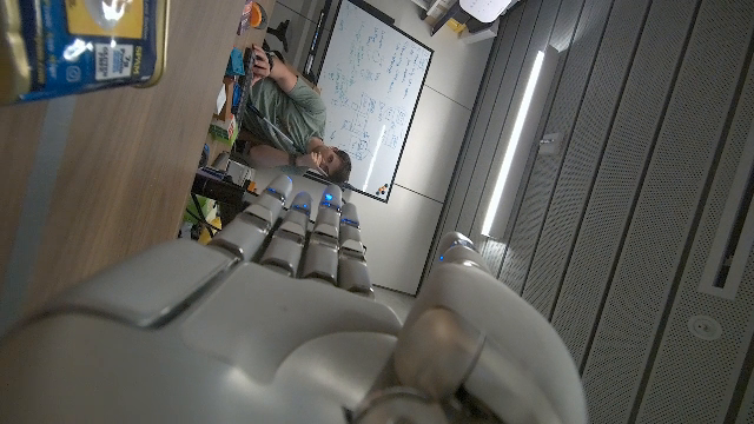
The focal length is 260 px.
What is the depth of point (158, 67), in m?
0.153
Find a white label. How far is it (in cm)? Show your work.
Location: (113, 54)
Opposite edges: (96, 62), (132, 62)
Apparent size = 132 − 96 = 36 px
Physical size ≈ 1.7 cm
Depth = focal length × physical size ÷ apparent size = 260 × 1.7 ÷ 36 = 12.3 cm
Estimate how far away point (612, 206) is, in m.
1.222
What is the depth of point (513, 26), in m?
2.189
